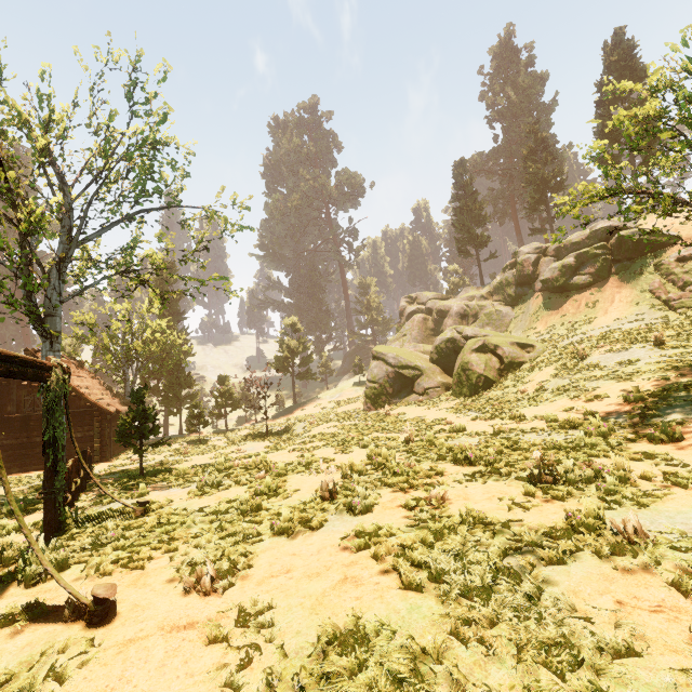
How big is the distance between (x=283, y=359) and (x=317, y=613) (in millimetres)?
39451

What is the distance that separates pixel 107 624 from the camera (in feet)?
13.7

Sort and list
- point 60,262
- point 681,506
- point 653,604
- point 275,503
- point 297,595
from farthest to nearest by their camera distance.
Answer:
point 60,262, point 275,503, point 681,506, point 297,595, point 653,604

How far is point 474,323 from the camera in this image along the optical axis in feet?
109

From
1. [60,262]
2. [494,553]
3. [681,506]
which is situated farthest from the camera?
[60,262]

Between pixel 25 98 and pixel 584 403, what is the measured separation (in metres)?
24.0

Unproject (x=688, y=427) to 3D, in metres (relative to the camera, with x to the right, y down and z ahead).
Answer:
(8.49, 2.03, 8.59)

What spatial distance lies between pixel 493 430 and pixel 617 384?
5.83 m

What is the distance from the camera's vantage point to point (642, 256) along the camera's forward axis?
2286 cm

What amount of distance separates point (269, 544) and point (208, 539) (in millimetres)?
1254

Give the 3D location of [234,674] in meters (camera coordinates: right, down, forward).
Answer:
(-1.05, 3.07, 3.24)

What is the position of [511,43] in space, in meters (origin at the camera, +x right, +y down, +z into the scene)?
(25.38, -46.21, 52.91)

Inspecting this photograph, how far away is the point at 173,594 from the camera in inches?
184

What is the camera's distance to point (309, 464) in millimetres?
11531

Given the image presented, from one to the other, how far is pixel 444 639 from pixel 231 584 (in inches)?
115

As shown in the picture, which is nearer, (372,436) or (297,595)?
(297,595)

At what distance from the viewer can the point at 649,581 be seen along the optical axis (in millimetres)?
3668

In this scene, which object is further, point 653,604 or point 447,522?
point 447,522

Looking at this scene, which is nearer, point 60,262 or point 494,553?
point 494,553

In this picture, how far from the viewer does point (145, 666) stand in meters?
3.49

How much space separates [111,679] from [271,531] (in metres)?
3.13

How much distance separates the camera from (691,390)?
10.5 metres

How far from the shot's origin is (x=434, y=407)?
2130 cm
